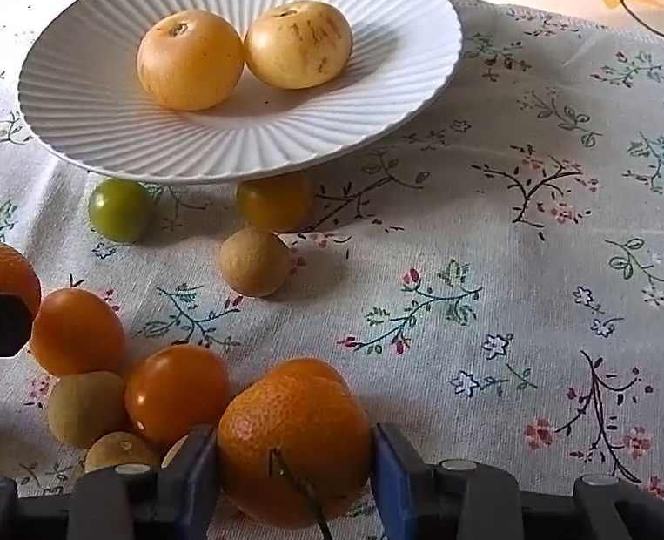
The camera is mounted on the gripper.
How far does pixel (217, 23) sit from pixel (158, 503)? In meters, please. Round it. around 0.23 meters
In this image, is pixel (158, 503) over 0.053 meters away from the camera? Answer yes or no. yes
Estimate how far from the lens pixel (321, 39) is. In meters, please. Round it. around 0.27 meters
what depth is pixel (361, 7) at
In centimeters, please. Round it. around 31 centimeters
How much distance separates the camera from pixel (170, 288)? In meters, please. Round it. around 0.24 meters
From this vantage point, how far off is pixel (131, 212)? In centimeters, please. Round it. around 24 centimeters
